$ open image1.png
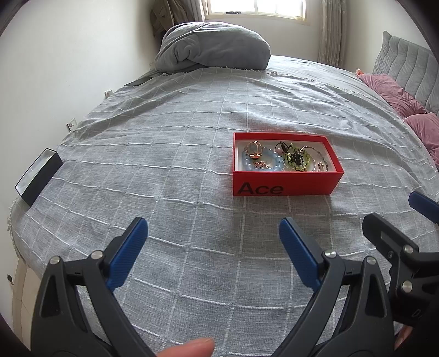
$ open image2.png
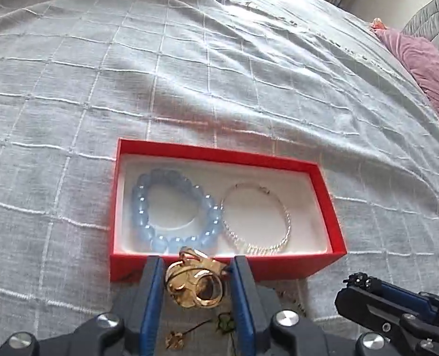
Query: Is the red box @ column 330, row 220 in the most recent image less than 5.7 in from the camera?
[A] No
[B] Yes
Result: [A] No
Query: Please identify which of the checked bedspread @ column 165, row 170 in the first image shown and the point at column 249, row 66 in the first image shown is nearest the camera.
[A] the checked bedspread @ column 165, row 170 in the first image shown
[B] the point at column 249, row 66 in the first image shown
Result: [A] the checked bedspread @ column 165, row 170 in the first image shown
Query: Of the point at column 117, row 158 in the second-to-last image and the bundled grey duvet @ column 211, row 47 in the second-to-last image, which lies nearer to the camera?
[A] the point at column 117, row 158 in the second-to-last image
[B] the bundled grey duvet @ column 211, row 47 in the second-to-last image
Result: [A] the point at column 117, row 158 in the second-to-last image
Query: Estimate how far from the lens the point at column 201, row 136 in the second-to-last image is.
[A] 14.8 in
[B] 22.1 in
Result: [A] 14.8 in
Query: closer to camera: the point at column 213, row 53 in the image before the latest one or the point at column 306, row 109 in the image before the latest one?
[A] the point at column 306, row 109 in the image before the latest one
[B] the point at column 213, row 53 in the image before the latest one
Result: [A] the point at column 306, row 109 in the image before the latest one
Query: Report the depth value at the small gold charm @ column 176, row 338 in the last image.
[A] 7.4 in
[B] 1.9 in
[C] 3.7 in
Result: [A] 7.4 in
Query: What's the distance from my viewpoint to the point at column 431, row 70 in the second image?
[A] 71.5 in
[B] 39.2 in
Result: [B] 39.2 in
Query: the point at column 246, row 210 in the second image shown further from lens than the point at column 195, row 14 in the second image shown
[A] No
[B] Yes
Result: [A] No
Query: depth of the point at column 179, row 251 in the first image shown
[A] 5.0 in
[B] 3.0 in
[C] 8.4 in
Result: [C] 8.4 in
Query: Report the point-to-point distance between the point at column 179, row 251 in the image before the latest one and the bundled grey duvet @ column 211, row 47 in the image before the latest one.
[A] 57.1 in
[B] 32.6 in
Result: [B] 32.6 in
